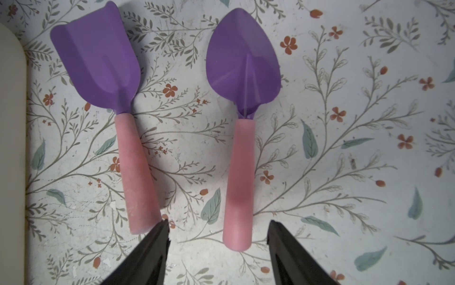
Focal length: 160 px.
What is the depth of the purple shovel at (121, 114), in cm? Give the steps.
Real size: about 18.3 cm
Edge pixels: (81, 17), (157, 200)
Size in pixels = sqrt((157 - 81)^2 + (200 - 17)^2) = 198 px
Distance from the camera = focal length * real size / size in pixels = 160 * 18.3 / 198 = 14.8 cm
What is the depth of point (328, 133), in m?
0.153
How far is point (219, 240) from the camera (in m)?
0.154
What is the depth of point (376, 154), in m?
0.148
